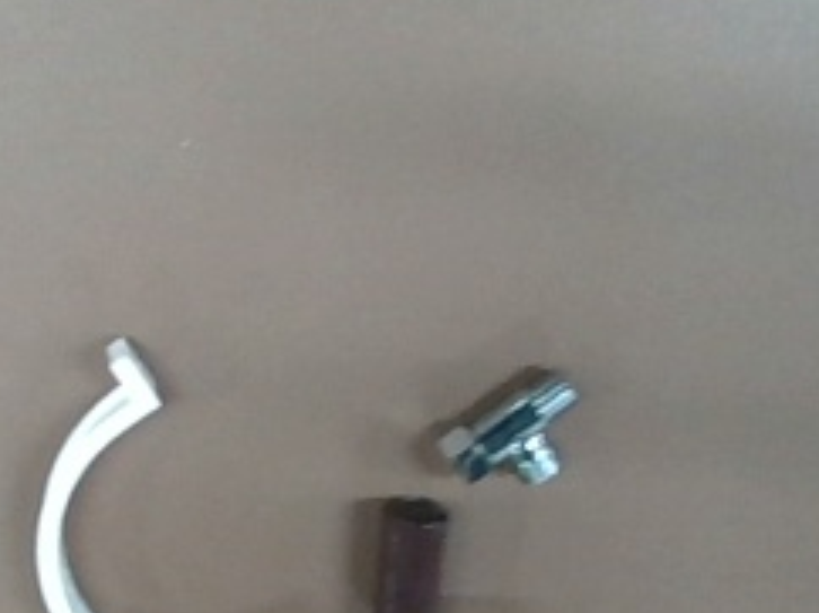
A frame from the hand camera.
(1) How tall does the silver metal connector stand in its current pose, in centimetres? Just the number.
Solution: 1.8
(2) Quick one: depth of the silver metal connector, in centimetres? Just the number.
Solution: 55.1
